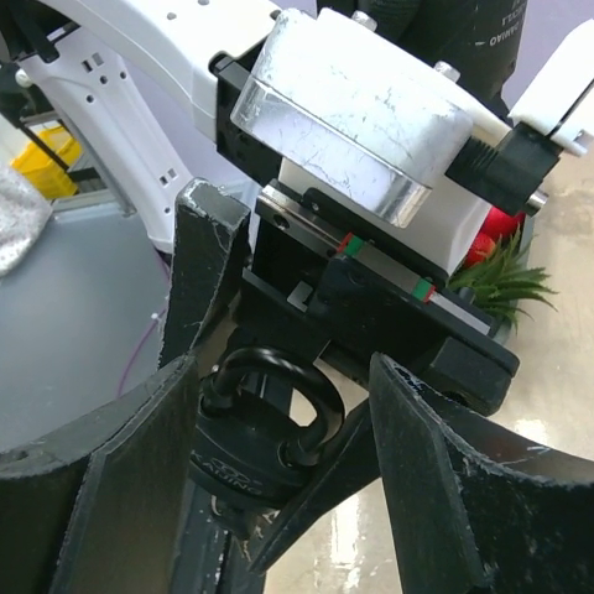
- In top-left-origin pixel coordinates, is the y of the black padlock at pixel (254, 457) minus the y of the small plant at pixel (498, 281) positive or negative?
a) negative b) positive
- b
- Would 'it's to the left of the small plant at pixel (498, 281)' be a correct hint for locating the black padlock at pixel (254, 457) in this photo?
a) no b) yes
- b
- A person stands across from the camera looking straight at it. To that person, is the black padlock at pixel (254, 457) on the right or left side of the small plant at pixel (498, 281)?
a) right b) left
- a
- With view-space z negative in front of the camera, would the small plant at pixel (498, 281) or the black padlock at pixel (254, 457) have a z of smaller magnitude? Choose the small plant at pixel (498, 281) or the black padlock at pixel (254, 457).
a) the small plant b) the black padlock
- b
- If the camera moved only as far as the black padlock at pixel (254, 457) is away, would it still fall short of the small plant at pixel (498, 281)?
a) no b) yes
- b
